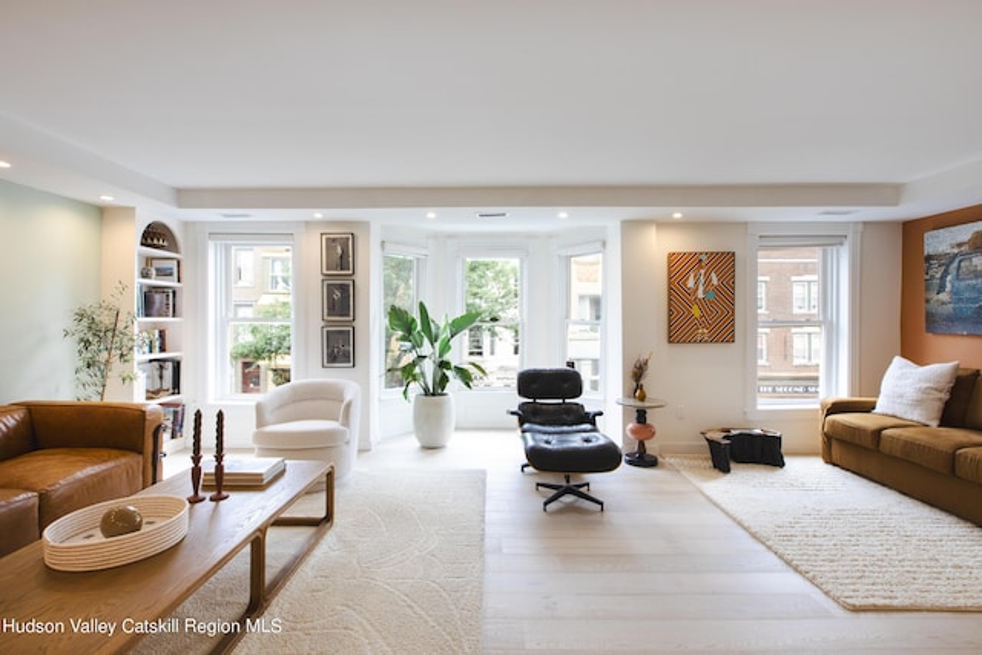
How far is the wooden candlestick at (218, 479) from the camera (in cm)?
235.9
